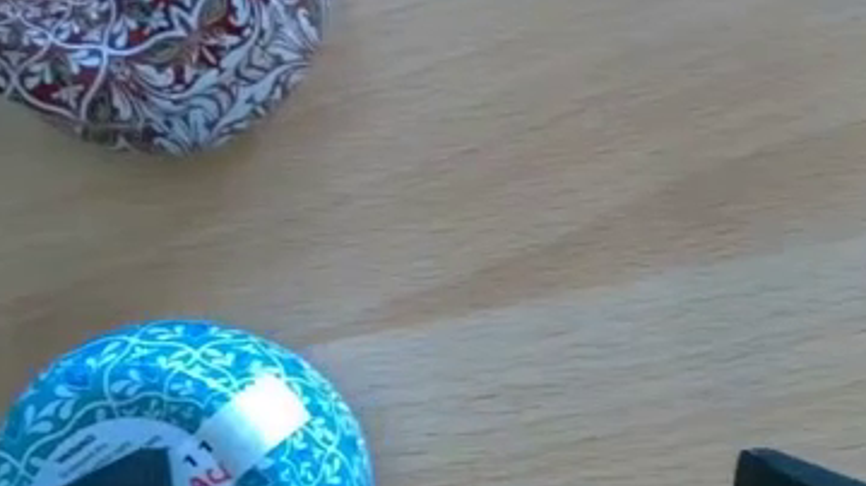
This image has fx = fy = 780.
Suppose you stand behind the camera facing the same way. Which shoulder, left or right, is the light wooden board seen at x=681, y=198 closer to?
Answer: Right
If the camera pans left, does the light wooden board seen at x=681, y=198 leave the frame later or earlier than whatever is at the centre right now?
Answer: Earlier
